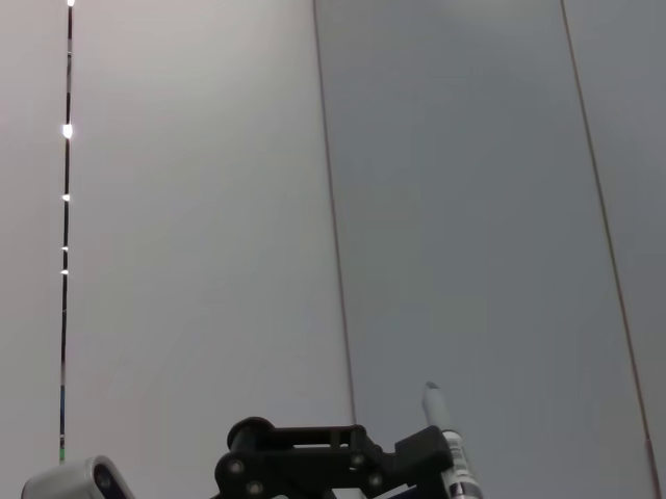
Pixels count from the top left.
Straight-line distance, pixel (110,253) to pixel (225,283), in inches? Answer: 5.7 in
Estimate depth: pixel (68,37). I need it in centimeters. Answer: 83.7 cm
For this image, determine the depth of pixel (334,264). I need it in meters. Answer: 0.895 m
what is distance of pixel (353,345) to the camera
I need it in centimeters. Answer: 85.0 cm
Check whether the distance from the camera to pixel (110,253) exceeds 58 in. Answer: no
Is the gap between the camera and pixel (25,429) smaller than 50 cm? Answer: no
